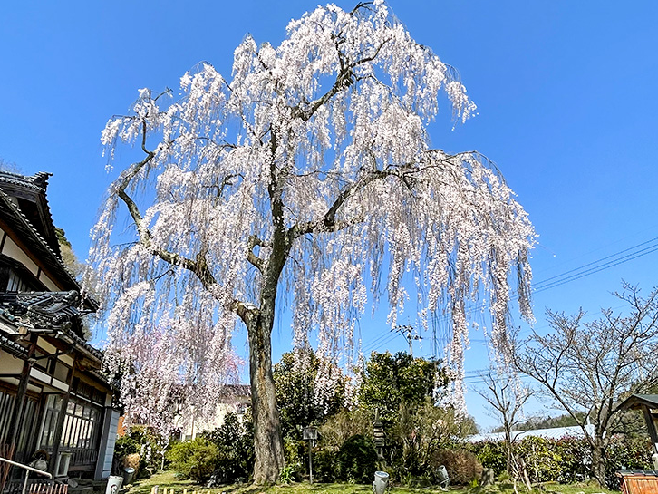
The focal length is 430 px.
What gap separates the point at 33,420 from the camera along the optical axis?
907cm

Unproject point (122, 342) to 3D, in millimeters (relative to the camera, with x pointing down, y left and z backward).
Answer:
(1881, 4081, -8529)

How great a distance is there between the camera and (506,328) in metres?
5.78

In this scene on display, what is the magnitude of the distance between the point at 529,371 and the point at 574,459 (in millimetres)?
3283

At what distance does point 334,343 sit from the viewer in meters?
7.56

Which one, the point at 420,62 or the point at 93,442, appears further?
the point at 93,442

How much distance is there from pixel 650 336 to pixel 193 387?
41.6ft

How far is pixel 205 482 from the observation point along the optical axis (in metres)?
12.1

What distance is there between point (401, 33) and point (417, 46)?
0.38 metres

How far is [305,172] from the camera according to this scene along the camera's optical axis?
837 cm

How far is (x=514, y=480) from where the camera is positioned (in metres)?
10.4

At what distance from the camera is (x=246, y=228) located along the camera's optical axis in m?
7.41

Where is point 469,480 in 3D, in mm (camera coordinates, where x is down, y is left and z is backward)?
(6655, -4012, -12425)

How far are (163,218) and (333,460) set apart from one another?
25.7 feet

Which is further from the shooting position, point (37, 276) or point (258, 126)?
point (37, 276)

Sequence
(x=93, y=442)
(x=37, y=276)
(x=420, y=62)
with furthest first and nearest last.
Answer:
(x=93, y=442)
(x=37, y=276)
(x=420, y=62)

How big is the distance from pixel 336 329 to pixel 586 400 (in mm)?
10146

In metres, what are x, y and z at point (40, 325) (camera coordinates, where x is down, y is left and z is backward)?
(1.17, 4.28, -6.36)

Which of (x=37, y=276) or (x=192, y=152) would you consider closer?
(x=192, y=152)

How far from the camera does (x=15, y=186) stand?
369 inches

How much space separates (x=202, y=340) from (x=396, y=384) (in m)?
8.20

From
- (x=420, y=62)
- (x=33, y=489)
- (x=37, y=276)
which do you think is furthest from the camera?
(x=37, y=276)

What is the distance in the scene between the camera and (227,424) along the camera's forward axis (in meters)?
13.9
